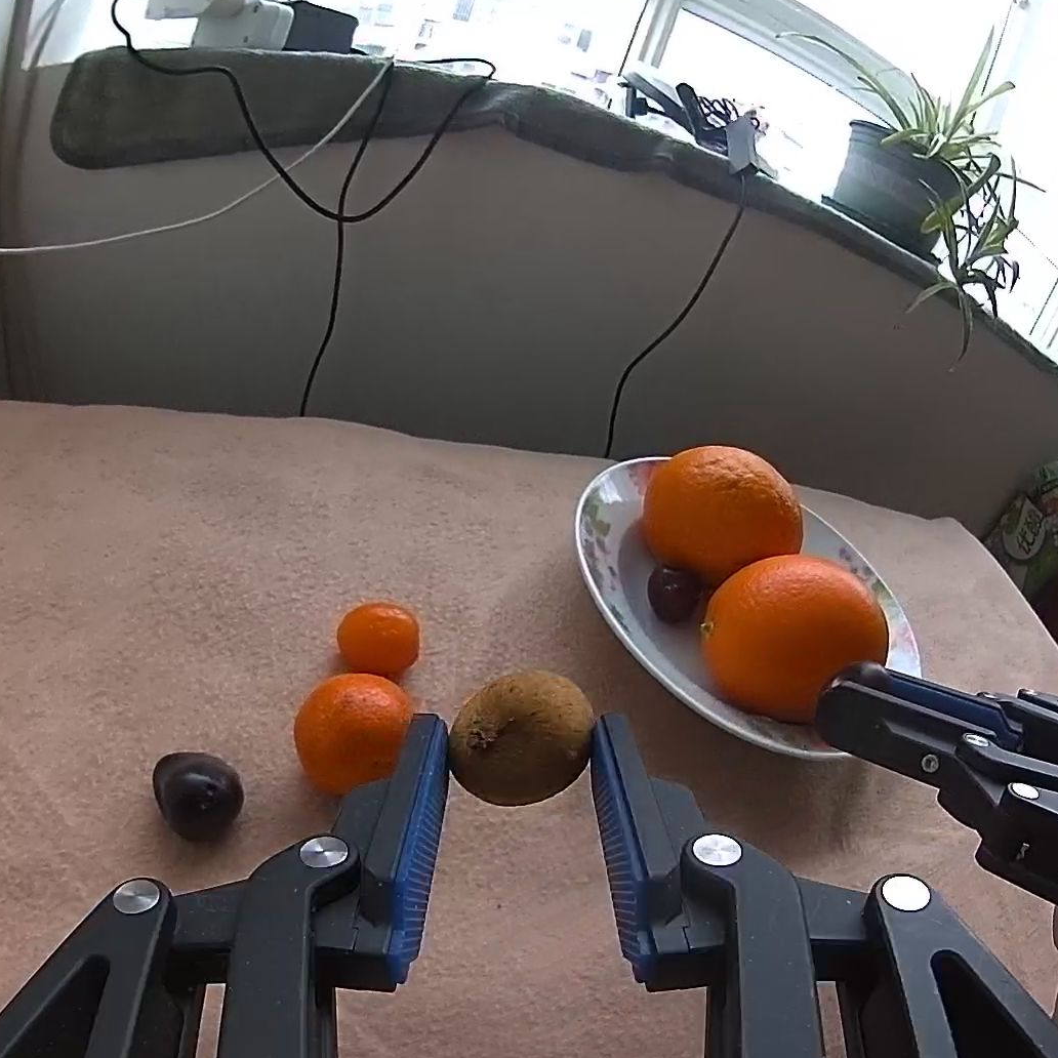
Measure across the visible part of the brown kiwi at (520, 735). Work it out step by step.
True size: about 2.7 cm
Endpoints: (508, 807), (532, 669)
Size in pixels = sqrt((532 - 508)^2 + (807 - 669)^2) = 140 px
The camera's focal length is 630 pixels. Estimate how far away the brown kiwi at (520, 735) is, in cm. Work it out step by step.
Distance from the camera = focal length * true size / size in pixels = 630 * 2.7 / 140 = 12.2 cm
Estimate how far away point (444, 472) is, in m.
0.308
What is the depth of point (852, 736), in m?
0.152
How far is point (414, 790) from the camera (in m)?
0.094
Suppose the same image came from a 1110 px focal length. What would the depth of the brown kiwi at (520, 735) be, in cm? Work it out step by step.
Distance from the camera = focal length * true size / size in pixels = 1110 * 2.7 / 140 = 21.4 cm
